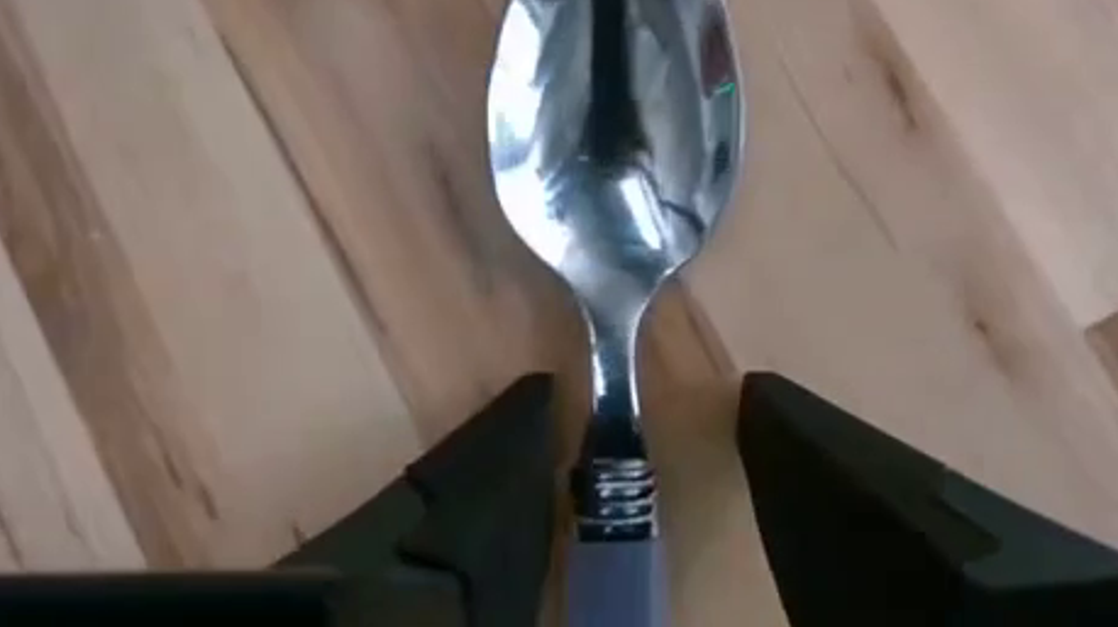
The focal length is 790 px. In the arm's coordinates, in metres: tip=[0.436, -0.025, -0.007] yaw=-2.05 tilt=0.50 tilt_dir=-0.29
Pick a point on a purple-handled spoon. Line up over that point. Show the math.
Purple-handled spoon: at (613, 74)
Going straight down, the gripper lands at: (665, 402)
Gap right in the image ≈ -0.006 m
Gap up in the image ≈ 0.041 m
Image right, in the arm's axes = (cos(yaw), sin(yaw)) = (cos(-2.05), sin(-2.05)) = (-0.461, -0.887)
Image up, in the arm's axes = (-sin(yaw), cos(yaw)) = (0.887, -0.461)
Move = gap right × image right + gap up × image up = -0.006 × (-0.461, -0.887) + 0.041 × (0.887, -0.461) = (0.039, -0.014) m
Target = tip + move = (0.436, -0.025) + (0.039, -0.014) = (0.475, -0.039) m
Distance to move = √(0.039² + (-0.014)²) = 0.041 m
Already lined up (within 0.02 m)? 0.041 ≥ 0.02, so no
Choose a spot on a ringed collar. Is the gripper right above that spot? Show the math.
Ringed collar: at (613, 489)
Going straight down, the gripper lands at: (665, 402)
Gap right in the image ≈ -0.006 m
Gap up in the image ≈ -0.010 m
Image right, in the arm's axes = (cos(yaw), sin(yaw)) = (cos(-2.05), sin(-2.05)) = (-0.461, -0.887)
Image up, in the arm's axes = (-sin(yaw), cos(yaw)) = (0.887, -0.461)
Move = gap right × image right + gap up × image up = -0.006 × (-0.461, -0.887) + (-0.010) × (0.887, -0.461) = (-0.006, 0.010) m
Target = tip + move = (0.436, -0.025) + (-0.006, 0.010) = (0.430, -0.015) m
Distance to move = √((-0.006)² + 0.010²) = 0.012 m
Lined up (within 0.02 m)? 0.012 < 0.02, so yes
